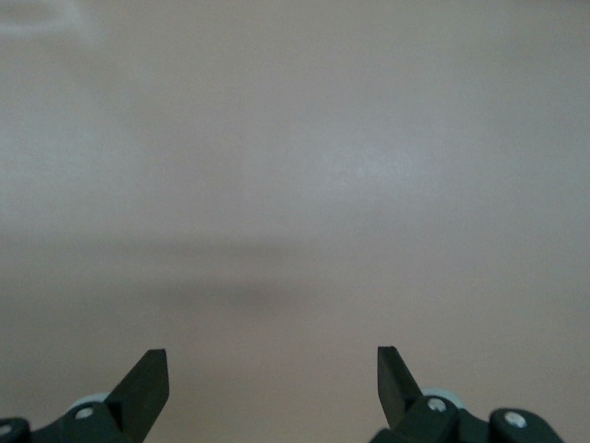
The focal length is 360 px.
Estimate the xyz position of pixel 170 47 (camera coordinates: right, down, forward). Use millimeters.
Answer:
(-217, -300, 605)

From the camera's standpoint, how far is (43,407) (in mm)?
648

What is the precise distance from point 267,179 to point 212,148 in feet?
0.360

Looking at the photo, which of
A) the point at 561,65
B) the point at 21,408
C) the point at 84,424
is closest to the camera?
the point at 84,424

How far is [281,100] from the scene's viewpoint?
1.979 ft

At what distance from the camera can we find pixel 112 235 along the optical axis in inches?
24.64

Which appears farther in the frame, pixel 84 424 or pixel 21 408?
pixel 21 408

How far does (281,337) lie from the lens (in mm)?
625

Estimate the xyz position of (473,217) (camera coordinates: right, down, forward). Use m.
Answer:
(0.299, -0.010, 0.603)

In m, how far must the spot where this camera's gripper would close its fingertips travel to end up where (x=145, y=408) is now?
0.057

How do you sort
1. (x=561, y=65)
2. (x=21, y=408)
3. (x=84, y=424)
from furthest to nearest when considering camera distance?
1. (x=21, y=408)
2. (x=561, y=65)
3. (x=84, y=424)

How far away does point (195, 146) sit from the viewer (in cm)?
61.4

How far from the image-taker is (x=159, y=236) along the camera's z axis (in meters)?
0.625

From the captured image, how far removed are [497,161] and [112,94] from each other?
0.668 m

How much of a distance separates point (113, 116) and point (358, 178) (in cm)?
43.7

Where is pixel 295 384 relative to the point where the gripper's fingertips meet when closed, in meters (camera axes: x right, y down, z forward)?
(0.007, 0.226, 0.465)

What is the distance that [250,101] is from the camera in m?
0.606

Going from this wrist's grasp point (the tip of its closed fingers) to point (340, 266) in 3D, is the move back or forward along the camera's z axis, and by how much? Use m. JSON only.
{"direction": "forward", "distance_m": 0.452}

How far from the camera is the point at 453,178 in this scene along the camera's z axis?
60.0 centimetres

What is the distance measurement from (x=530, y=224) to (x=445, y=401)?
606 mm

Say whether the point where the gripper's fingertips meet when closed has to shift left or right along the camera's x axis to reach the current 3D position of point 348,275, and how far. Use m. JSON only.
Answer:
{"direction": "right", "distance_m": 0.098}

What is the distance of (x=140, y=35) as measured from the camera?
1.988 feet

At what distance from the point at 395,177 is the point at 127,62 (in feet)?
1.645

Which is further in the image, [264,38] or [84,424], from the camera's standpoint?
[264,38]

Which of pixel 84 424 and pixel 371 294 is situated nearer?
pixel 84 424

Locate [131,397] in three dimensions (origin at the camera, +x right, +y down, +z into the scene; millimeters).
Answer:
(-55, 58, 117)

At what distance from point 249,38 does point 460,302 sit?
576 millimetres
